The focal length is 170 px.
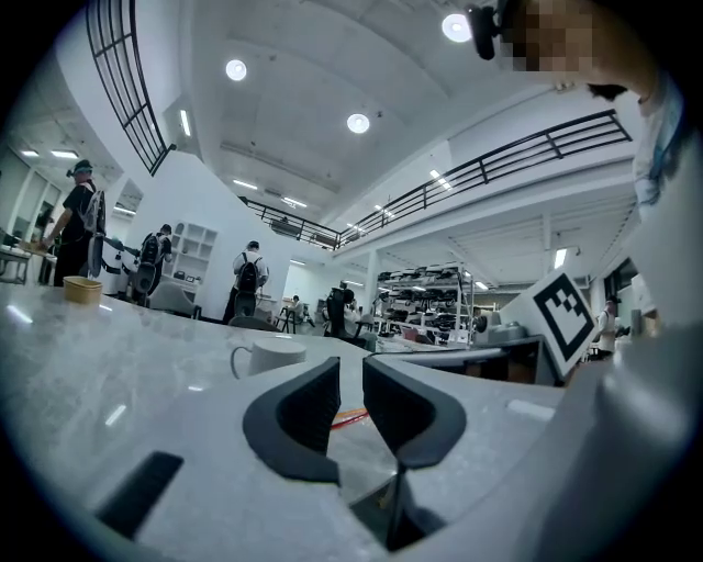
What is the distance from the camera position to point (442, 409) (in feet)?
0.151

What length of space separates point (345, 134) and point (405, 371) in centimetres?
533.3

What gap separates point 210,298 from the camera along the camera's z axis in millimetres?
2722

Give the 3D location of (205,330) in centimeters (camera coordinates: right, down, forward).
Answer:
(-48.0, 18.0, 42.7)

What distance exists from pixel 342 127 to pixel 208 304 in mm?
5281

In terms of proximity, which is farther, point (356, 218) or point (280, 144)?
point (356, 218)

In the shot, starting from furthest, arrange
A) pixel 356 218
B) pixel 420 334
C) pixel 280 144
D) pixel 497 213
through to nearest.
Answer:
pixel 356 218 → pixel 280 144 → pixel 420 334 → pixel 497 213

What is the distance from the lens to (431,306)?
108.12 inches

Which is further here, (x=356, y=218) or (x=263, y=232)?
(x=356, y=218)

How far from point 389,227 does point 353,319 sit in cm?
257.3

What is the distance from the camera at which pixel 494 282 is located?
4.999m

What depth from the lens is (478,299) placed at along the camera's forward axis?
18.349ft

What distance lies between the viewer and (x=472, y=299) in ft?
8.198

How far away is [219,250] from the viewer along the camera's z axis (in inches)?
112.03

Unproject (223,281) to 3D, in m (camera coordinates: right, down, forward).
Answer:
(-2.629, 0.104, 2.903)

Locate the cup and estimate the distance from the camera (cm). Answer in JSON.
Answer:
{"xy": [267, 358], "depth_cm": 19.5}

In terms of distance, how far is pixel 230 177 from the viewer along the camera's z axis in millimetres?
4954

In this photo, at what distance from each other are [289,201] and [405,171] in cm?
448.3

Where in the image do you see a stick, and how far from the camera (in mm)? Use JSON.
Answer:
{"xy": [354, 419], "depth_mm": 198}
